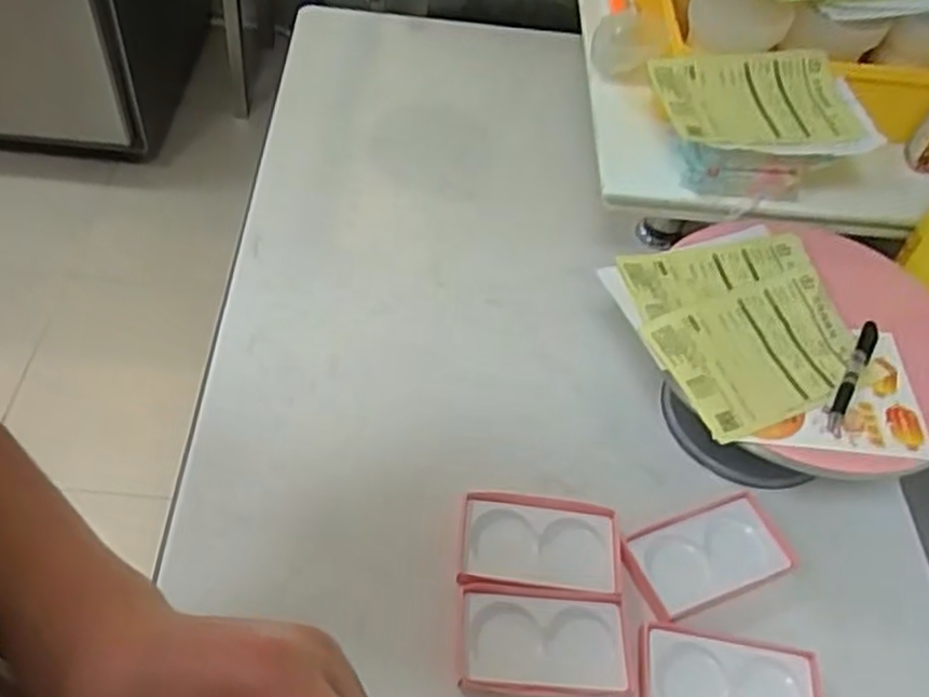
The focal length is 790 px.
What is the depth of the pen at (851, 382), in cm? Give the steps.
Edges: (874, 322), (830, 433)
Real size across the line of sight ≈ 10.4 cm
Size in the image = √((874 − 830)² + (433 − 322)²) = 119 px
Depth = focal length × real size / size in the image = 790 × 10.4 / 119 = 69.0 cm
